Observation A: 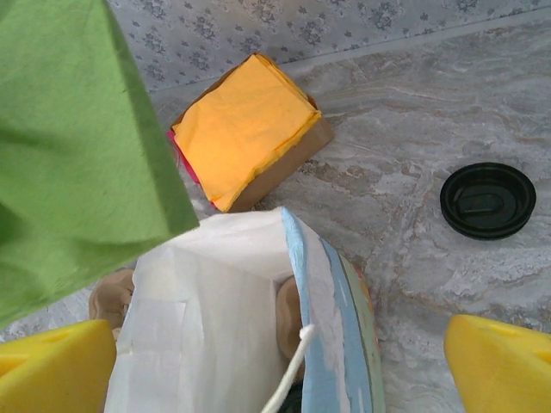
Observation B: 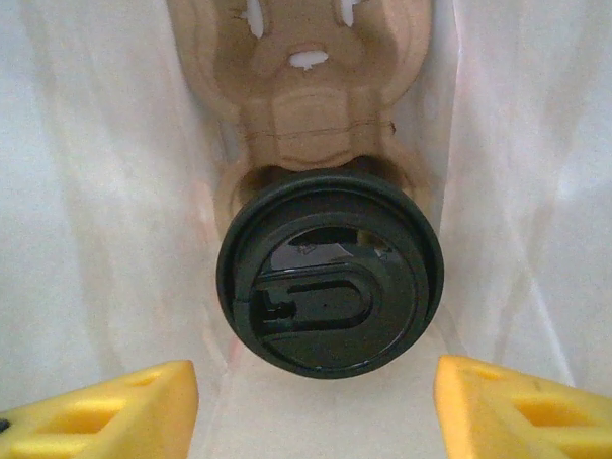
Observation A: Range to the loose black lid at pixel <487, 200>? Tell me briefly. Roughly 15.0 in from the viewpoint.
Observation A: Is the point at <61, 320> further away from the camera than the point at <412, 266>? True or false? True
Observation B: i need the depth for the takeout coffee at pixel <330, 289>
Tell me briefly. Approximately 5.8 in.
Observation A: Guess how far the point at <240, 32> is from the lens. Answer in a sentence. That's 22.9 in.
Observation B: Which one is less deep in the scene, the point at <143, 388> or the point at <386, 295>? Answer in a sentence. The point at <143, 388> is closer.
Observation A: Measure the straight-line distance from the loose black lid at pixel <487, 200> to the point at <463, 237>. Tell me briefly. Straight line: 2.0 in.
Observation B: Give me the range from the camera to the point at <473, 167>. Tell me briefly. Somewhere near 9.2 in.
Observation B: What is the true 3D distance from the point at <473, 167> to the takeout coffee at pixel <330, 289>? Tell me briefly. Approximately 5.4 in.
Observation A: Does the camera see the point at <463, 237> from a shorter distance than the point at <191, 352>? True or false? False
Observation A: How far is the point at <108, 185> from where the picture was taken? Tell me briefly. Somewhere near 4.5 in.
